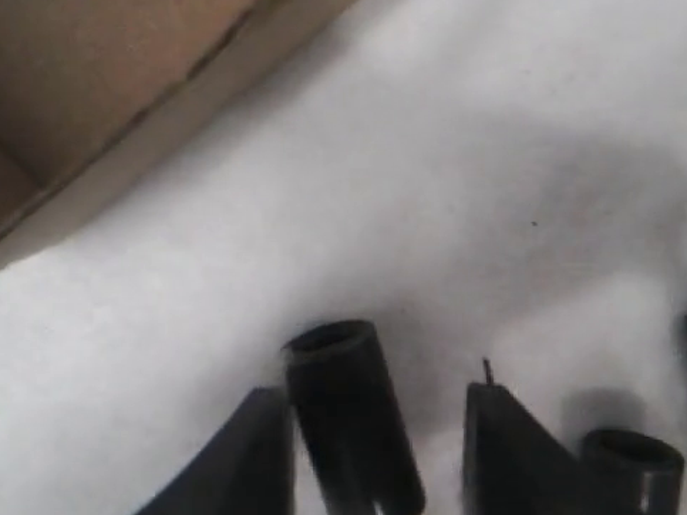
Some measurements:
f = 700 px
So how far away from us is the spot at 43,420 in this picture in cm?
14 centimetres

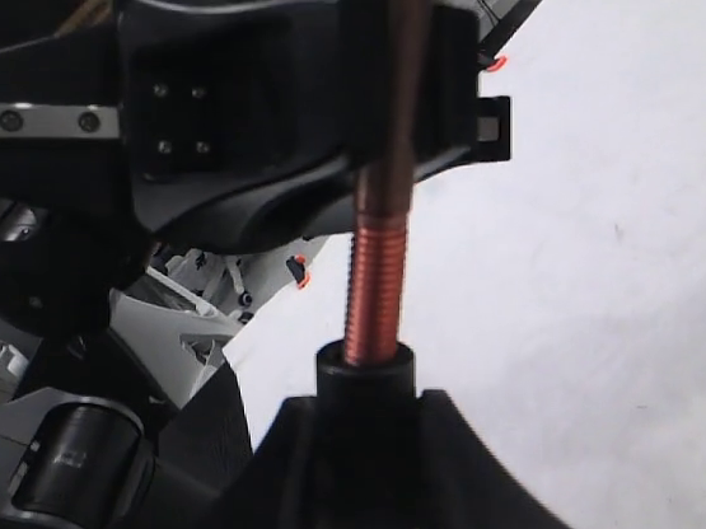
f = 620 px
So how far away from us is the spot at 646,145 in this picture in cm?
42 centimetres

